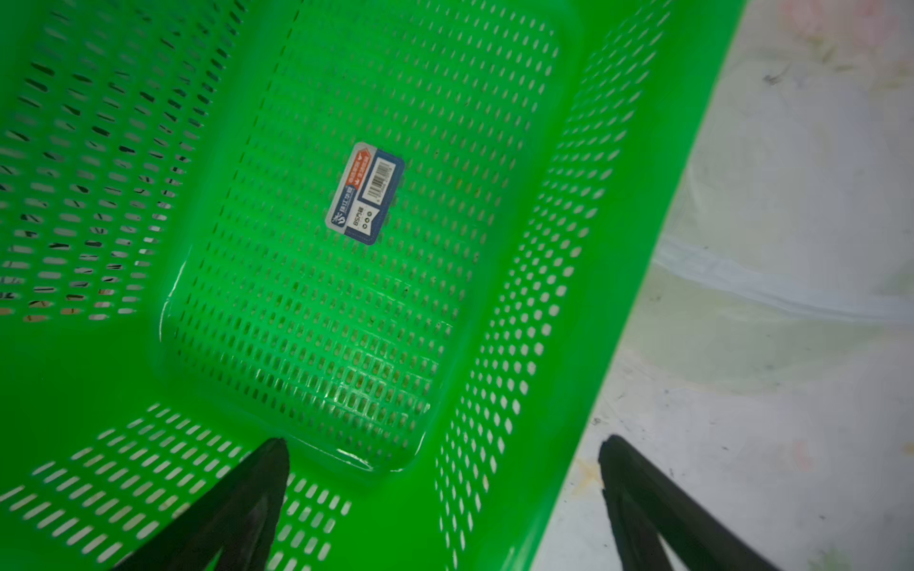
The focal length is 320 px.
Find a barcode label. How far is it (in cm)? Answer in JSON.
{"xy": [376, 189], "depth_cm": 20.2}
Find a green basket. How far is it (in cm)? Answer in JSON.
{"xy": [204, 326], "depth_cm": 21.1}
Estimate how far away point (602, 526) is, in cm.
19.2
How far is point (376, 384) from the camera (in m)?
0.202
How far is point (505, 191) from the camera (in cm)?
19.7
